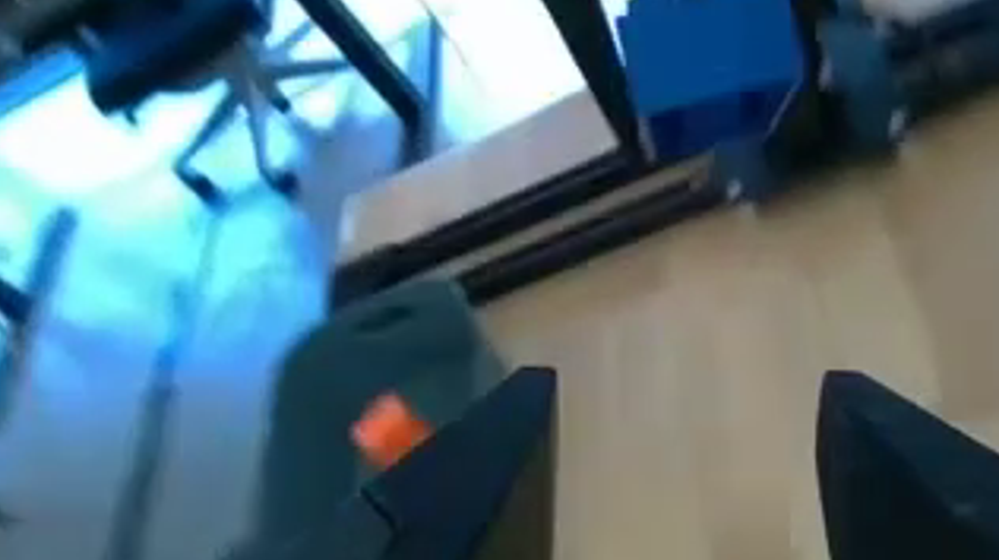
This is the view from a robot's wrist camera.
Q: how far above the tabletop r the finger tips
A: The drop is 397 mm.
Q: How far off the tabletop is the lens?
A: It's 487 mm up.
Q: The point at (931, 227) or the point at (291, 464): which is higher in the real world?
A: It's the point at (291, 464).
